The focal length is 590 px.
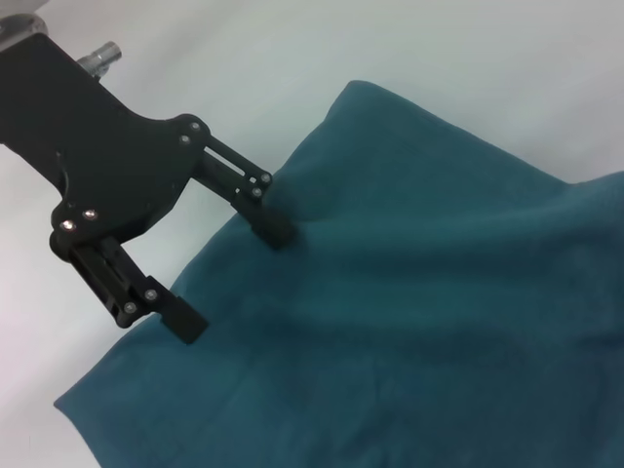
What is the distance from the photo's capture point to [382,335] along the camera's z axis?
30.2 centimetres

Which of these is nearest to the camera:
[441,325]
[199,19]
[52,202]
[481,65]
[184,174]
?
[184,174]

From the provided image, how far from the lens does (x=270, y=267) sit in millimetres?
338

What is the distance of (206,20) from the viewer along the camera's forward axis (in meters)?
0.56

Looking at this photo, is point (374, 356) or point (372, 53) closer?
point (374, 356)

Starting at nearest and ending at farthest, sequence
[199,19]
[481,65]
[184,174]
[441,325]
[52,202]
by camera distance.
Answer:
[184,174], [441,325], [481,65], [52,202], [199,19]

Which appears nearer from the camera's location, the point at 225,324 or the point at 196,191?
the point at 225,324

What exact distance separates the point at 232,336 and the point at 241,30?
311 millimetres

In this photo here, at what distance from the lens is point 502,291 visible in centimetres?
29.5

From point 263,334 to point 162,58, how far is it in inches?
12.99

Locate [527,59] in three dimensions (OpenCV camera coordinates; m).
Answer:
(0.137, -0.115, 0.389)

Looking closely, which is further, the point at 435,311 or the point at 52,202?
the point at 52,202

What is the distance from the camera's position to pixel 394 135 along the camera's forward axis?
35.3 cm

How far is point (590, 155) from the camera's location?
0.33 m

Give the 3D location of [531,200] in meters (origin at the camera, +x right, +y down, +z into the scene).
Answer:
(0.113, -0.019, 0.313)

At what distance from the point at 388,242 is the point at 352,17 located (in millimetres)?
242

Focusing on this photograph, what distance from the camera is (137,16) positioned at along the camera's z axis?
608 millimetres

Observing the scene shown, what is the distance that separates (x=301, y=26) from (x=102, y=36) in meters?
0.23

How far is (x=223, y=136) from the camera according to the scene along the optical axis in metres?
0.45

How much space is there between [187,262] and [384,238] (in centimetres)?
13.6

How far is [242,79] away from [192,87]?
0.05m

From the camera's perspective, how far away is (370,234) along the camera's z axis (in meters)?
0.33

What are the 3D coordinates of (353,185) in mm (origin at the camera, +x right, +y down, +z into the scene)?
(21, -30, 344)
